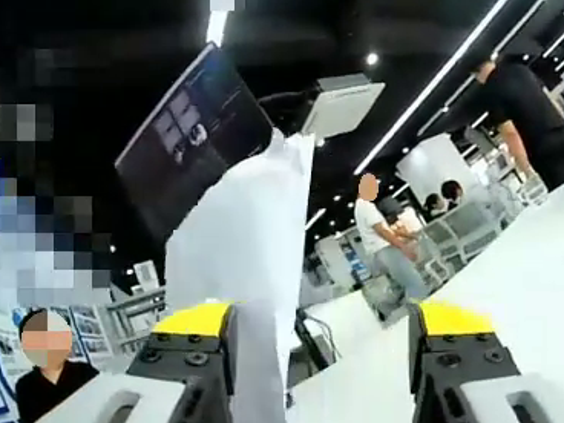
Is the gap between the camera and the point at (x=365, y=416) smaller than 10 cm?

no

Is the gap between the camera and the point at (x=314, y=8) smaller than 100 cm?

no

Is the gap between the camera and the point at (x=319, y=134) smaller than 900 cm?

yes

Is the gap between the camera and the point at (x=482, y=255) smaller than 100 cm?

yes

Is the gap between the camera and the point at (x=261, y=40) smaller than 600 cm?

yes

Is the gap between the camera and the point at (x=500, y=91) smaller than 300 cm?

yes

